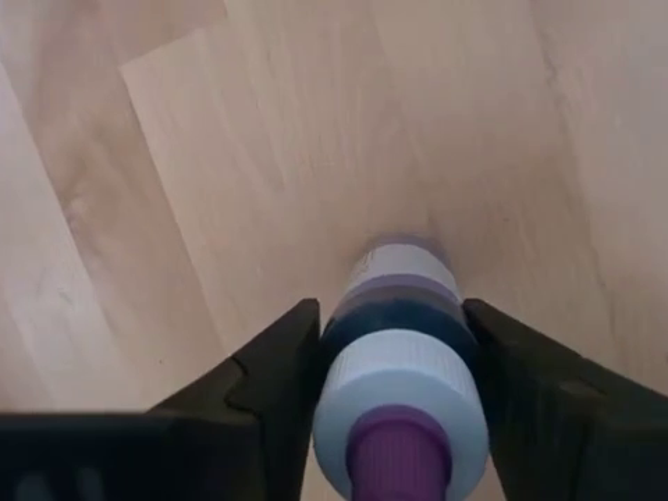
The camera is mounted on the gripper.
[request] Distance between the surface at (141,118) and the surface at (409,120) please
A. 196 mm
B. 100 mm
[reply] B.
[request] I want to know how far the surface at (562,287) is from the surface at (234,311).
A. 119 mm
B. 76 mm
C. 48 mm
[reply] A.
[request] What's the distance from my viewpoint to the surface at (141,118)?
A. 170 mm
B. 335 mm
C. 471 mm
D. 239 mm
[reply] A.
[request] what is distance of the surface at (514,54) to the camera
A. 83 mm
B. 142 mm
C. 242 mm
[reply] B.
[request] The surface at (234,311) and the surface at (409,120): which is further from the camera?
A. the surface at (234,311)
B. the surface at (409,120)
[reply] A.
